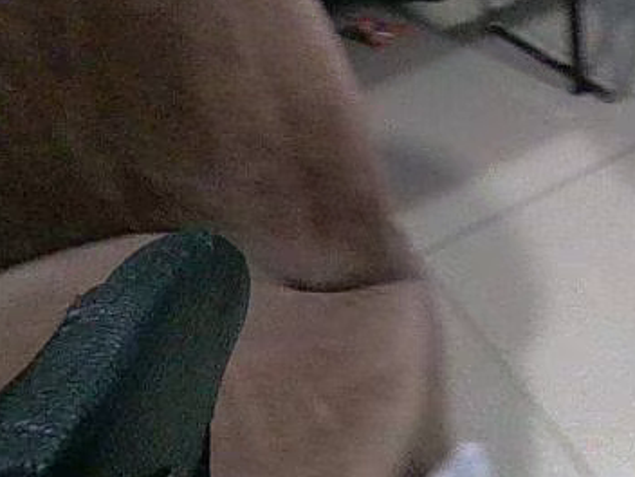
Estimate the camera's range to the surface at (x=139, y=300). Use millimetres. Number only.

78

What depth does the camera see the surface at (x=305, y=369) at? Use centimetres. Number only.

58.9

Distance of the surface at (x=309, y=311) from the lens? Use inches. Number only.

25.3

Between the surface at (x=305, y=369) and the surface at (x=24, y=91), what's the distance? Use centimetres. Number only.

37.6

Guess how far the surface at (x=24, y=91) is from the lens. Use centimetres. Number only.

71.5

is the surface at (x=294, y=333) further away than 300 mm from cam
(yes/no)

Yes.

